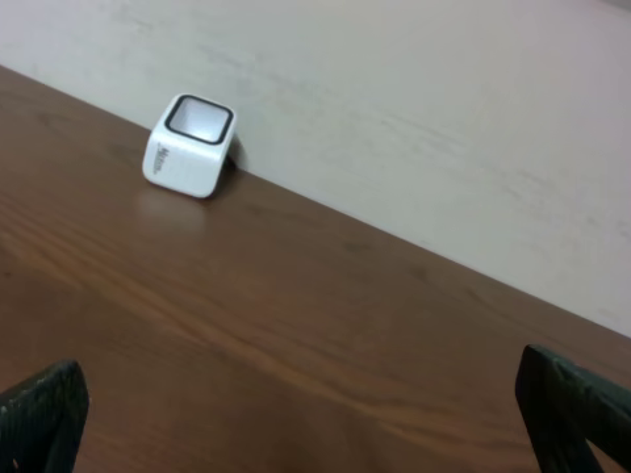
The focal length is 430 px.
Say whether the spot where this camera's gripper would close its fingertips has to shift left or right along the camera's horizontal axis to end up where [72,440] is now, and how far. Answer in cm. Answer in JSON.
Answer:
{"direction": "left", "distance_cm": 4.6}

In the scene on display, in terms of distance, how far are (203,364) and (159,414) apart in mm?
51

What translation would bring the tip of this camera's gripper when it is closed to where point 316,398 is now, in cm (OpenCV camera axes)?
(0.5, 8.8, 22.6)

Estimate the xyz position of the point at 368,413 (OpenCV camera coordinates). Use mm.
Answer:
(40, 135, 328)

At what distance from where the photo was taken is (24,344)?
0.266 metres

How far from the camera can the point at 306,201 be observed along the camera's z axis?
620 mm

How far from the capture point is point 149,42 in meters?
0.589

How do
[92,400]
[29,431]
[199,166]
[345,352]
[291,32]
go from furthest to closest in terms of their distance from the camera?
1. [291,32]
2. [199,166]
3. [345,352]
4. [92,400]
5. [29,431]

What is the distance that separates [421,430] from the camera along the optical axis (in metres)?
0.334

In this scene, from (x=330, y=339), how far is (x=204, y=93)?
16.12 inches

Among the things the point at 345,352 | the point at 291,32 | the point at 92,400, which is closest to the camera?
the point at 92,400

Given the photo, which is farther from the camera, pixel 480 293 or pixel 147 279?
pixel 480 293

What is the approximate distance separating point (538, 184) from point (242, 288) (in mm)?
418

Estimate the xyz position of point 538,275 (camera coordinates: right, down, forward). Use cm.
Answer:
(31.7, 5.5, 62.2)

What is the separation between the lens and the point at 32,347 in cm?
26.6

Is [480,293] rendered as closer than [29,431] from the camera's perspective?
No

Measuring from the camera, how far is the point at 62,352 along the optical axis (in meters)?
0.272

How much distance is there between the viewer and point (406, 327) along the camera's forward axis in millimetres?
443

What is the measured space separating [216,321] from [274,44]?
1.283ft

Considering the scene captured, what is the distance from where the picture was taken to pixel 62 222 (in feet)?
1.246

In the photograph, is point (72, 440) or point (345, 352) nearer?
point (72, 440)

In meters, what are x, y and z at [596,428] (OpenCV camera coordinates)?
(0.047, 0.033, 0.074)

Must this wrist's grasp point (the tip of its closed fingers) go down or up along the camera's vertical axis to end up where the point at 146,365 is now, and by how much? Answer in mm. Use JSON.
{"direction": "down", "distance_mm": 55}

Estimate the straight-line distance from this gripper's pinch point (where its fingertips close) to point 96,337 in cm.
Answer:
25.0

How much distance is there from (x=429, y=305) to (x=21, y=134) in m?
0.521

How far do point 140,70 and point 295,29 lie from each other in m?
0.238

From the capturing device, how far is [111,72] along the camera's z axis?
616mm
